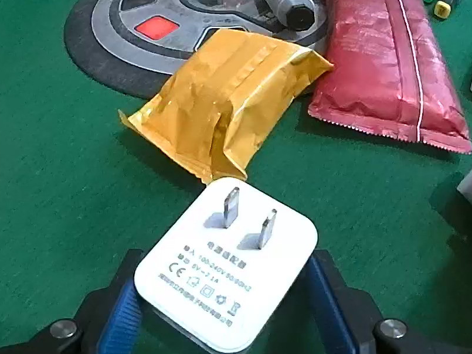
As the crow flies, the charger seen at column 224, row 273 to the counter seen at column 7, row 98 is 0.172 m.
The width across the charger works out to 0.039 m.
